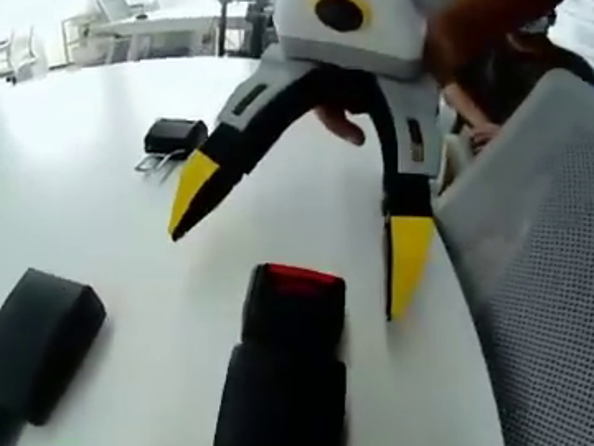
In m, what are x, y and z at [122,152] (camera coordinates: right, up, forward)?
(-0.166, 0.076, 0.310)

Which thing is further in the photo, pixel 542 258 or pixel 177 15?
pixel 177 15

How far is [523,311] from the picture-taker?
19.9 centimetres

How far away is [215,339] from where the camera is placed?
0.17m

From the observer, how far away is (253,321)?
6.25 inches

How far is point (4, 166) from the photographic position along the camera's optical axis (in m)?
0.29

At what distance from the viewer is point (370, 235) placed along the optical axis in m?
0.26

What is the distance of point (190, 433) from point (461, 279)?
0.754 ft

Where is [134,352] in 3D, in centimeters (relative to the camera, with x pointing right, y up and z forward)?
(-8.3, -6.4, 15.5)

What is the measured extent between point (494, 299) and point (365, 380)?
130 millimetres

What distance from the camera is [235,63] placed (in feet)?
2.06

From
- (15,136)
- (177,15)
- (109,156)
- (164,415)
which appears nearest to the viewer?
(164,415)

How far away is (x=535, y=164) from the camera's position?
0.733 feet

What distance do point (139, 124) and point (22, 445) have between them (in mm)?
345

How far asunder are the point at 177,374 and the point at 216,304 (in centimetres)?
4.7

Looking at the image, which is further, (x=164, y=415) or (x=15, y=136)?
(x=15, y=136)

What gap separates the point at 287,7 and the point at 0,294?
24.0 centimetres

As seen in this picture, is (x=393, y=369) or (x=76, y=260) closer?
(x=393, y=369)

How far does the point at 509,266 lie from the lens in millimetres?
224

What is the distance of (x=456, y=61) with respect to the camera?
194 mm

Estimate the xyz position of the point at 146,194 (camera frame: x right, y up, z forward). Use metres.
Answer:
(-0.117, 0.027, 0.259)

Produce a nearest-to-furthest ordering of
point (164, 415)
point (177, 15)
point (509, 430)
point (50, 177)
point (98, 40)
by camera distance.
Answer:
point (164, 415) < point (509, 430) < point (50, 177) < point (177, 15) < point (98, 40)

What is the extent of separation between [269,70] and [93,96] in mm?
399
